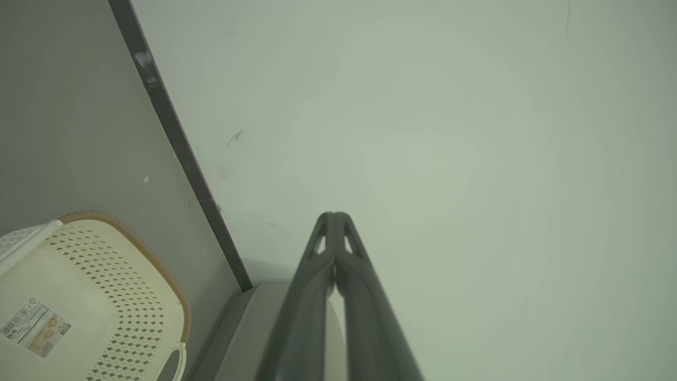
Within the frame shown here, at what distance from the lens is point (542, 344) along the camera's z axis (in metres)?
0.780

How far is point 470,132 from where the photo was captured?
1.677 ft

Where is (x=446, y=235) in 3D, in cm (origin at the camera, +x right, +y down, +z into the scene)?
(26.4, 13.2, 63.8)

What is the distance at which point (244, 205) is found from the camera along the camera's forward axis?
675mm

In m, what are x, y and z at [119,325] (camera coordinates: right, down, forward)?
(-0.380, 0.247, 0.415)

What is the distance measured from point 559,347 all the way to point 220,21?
127.9 cm

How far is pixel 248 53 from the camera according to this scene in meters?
0.489

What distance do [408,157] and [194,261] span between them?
0.584 metres

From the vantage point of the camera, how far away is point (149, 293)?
39.9cm

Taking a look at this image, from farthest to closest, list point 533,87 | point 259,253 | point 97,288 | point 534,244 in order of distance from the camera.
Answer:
point 259,253 > point 534,244 > point 533,87 > point 97,288

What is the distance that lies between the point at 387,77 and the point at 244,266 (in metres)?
0.676

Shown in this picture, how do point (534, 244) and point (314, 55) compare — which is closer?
point (314, 55)

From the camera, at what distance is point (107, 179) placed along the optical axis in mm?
442

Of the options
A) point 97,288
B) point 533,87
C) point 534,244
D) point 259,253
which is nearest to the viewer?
point 97,288

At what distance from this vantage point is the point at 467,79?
467 millimetres

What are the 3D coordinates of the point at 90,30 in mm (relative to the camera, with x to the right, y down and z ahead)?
(-445, -270, 422)

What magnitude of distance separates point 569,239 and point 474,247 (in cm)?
21.5

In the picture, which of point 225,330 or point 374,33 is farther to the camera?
point 225,330

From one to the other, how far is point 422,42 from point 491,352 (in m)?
0.989

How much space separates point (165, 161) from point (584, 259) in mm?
1033

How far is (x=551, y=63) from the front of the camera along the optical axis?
42.9 centimetres

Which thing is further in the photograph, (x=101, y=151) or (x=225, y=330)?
(x=225, y=330)

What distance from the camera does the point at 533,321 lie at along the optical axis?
73.4 cm
